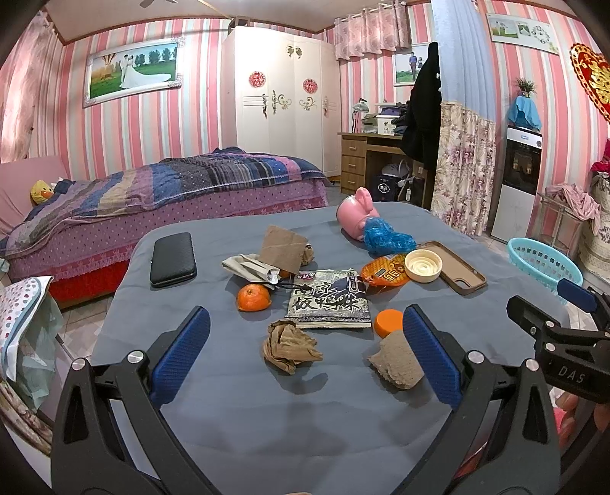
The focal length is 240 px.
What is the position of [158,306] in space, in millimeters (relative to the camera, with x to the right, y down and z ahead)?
(-202, 88, 271)

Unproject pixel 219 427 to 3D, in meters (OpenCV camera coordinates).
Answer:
(-0.071, 0.155, 0.142)

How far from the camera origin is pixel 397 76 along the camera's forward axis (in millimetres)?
2153

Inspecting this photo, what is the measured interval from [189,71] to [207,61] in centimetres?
27.5

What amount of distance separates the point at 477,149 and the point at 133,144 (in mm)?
3438

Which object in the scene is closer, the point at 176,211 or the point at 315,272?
the point at 315,272

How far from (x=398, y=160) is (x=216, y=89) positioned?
2.453 meters

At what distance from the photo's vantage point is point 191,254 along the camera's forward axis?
369 mm

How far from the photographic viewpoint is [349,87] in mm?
2781

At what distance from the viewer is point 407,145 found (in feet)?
5.775

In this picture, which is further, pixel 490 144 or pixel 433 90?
pixel 433 90

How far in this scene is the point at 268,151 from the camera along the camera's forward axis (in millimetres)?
2642

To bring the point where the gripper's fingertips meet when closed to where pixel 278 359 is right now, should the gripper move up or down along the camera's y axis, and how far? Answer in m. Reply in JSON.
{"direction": "down", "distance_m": 0.073}

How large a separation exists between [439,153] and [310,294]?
4.150ft

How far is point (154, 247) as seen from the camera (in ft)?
1.277

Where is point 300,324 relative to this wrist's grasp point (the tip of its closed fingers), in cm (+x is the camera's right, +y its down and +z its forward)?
(-0.5, 5.7, 12.1)

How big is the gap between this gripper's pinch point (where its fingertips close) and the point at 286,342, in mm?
88

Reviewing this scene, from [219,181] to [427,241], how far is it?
1.032 m

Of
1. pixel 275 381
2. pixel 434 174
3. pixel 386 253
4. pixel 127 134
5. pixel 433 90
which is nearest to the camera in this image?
pixel 275 381

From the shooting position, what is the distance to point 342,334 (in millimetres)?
243

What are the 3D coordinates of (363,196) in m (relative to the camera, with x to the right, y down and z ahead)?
(0.107, -0.084, 0.417)

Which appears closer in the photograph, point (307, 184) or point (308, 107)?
point (307, 184)

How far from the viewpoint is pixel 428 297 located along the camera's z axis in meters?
0.285

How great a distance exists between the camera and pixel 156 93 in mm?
2037

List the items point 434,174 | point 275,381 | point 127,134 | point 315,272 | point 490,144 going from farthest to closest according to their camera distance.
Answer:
point 127,134
point 434,174
point 490,144
point 315,272
point 275,381

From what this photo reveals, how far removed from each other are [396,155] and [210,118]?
235.1 centimetres

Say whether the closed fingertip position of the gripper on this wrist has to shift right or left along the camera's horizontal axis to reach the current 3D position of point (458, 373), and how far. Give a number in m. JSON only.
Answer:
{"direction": "right", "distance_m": 0.051}
